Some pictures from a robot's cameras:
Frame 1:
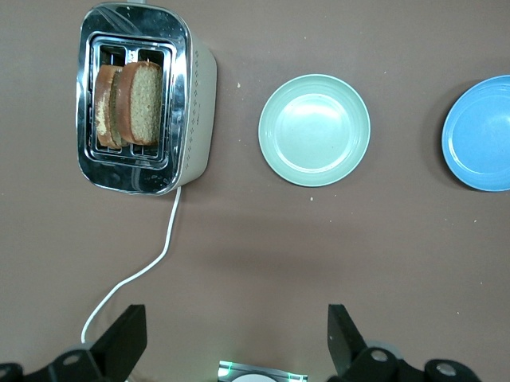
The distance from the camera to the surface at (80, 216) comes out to 25.3 inches.
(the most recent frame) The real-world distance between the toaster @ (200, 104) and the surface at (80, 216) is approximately 15.0 inches.
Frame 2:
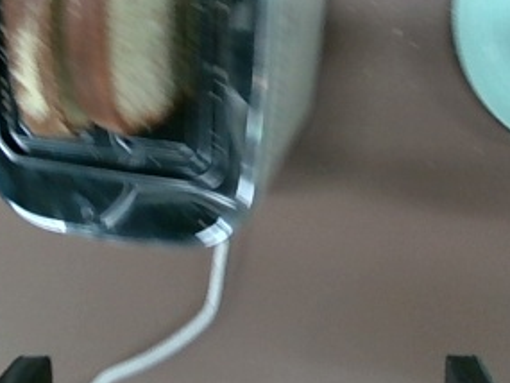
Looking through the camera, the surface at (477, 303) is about 21.0 inches away.
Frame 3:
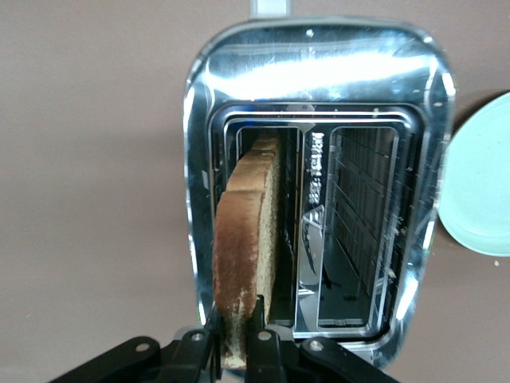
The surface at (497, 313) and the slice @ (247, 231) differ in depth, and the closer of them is the slice @ (247, 231).
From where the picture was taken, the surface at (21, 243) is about 15.4 inches away.
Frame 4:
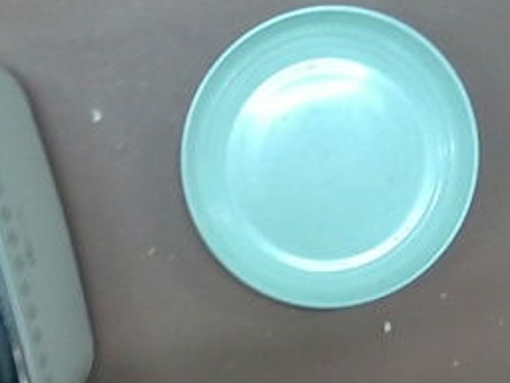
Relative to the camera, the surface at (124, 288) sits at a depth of 21.5 inches.
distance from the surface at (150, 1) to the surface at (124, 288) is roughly 7.7 inches
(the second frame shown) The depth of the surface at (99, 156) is 13.7 inches.
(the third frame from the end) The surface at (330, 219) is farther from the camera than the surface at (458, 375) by 15.4 inches.
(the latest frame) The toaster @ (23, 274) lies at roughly 15.8 inches from the camera.
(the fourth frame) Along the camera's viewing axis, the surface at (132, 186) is 21.4 inches out.
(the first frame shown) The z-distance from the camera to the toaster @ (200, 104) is 18.6 inches.
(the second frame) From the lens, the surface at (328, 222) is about 21.1 inches away.
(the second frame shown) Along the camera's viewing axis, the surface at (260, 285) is 22.7 inches out.
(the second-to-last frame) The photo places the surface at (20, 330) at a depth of 17.2 inches.
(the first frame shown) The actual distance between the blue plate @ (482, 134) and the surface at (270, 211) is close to 15.9 inches.
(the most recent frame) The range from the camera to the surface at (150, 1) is 21.3 inches.
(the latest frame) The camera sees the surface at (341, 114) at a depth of 21.3 inches.
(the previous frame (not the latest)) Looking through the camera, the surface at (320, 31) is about 6.0 inches away.
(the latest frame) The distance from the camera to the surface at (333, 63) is 21.2 inches.
